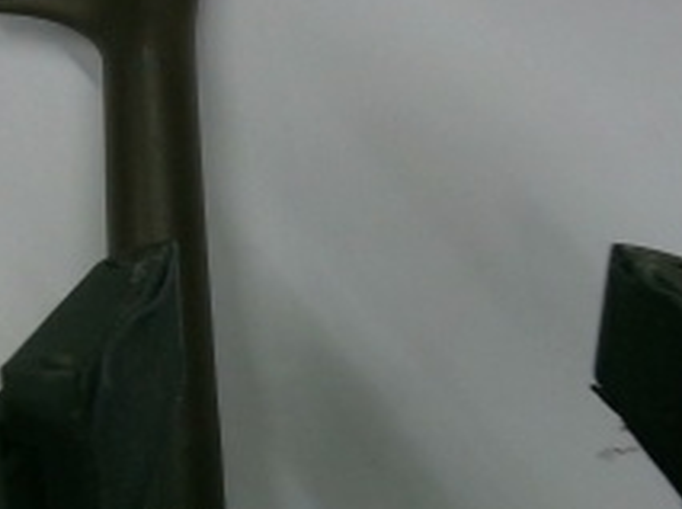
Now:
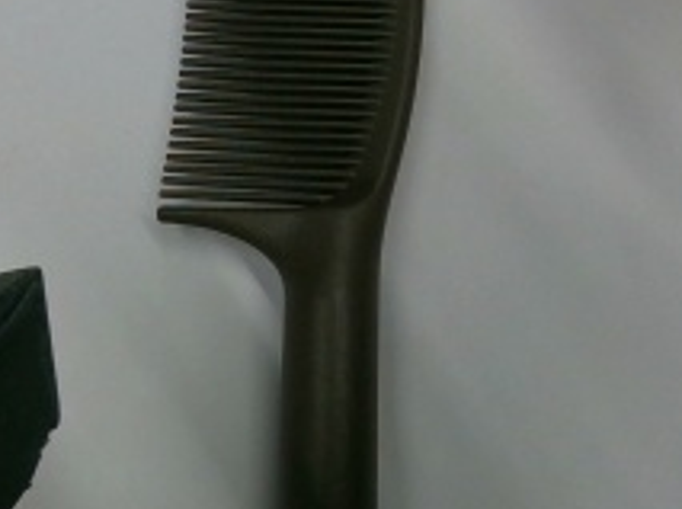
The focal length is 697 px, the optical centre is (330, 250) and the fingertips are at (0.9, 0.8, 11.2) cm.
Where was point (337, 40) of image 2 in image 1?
out of view
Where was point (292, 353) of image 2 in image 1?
[110, 110]
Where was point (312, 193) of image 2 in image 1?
out of view
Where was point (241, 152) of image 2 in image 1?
out of view
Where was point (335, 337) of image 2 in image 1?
[147, 82]
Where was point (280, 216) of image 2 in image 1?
out of view
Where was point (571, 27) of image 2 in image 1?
out of view
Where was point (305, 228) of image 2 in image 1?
out of view
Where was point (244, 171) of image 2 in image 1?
out of view
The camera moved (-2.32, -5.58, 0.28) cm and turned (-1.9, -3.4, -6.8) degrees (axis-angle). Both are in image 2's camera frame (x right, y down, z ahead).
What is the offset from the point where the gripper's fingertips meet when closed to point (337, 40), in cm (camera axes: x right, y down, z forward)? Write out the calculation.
Same point in image 1: out of view, so can't triangulate
Estimated depth ≈ 14.9 cm
Right of the camera = (x − centre x) × depth ÷ focal length = (337 − 330) × 14.9 ÷ 697 = 0.1 cm
Down from the camera = (y − centre y) × depth ÷ focal length = (40 − 250) × 14.9 ÷ 697 = -4.5 cm
Offset = (right, down, depth) − fingertips = (0.1, -4.5, 14.9) − (0.9, 0.8, 11.2) = (-0.8, -5.3, 3.7) cm
Between the fingers? no
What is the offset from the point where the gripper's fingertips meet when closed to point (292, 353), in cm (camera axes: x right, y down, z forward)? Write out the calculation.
Same point in image 1: (110, 110)
Lens distortion: small
Without the rotation = (110, 110) rotated by (1.9, 3.4, 6.8) degrees = (172, 66)
Shift in y = 66 − 353 = -287 px
Pixels from centre = 66 − 250 = -184 px
Depth = (focal length × move down − pixels from centre × move ahead) ÷ shift = (697 × (-5.58) − (-184) × 0.28) ÷ (-287) = (-3889.26 − (-51.52)) ÷ (-287) = -3837.74 ÷ (-287) = 13.4 cm
Right of the camera = (x − centre x) × depth ÷ focal length = (292 − 330) × 13.4 ÷ 697 = -0.7 cm
Down from the camera = (y − centre y) × depth ÷ focal length = (353 − 250) × 13.4 ÷ 697 = 2.0 cm
Offset = (right, down, depth) − fingertips = (-0.7, 2.0, 13.4) − (0.9, 0.8, 11.2) = (-1.6, 1.2, 2.2) cm
Between the fingers? no
